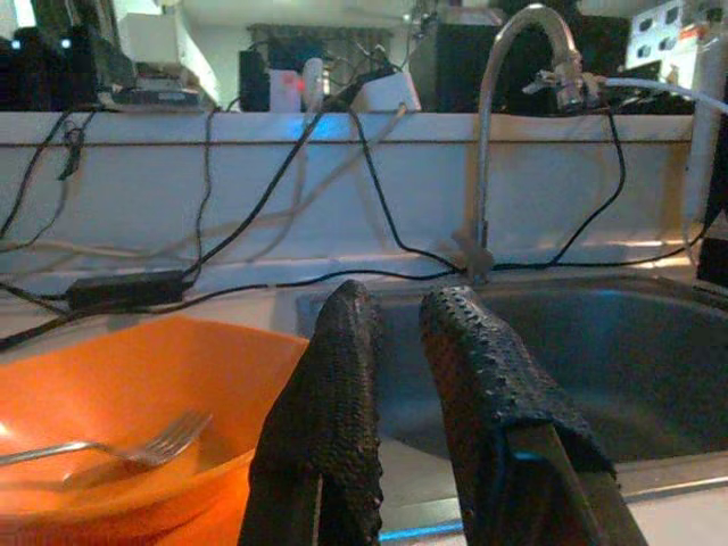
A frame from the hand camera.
Estimate the camera's range to the point at (117, 69).
62.7cm
The metal fork at pixel (155, 456) is how far from the camera?
25.2cm
How far off is the faucet at pixel (486, 100) from whoever took this picture?
57.3cm
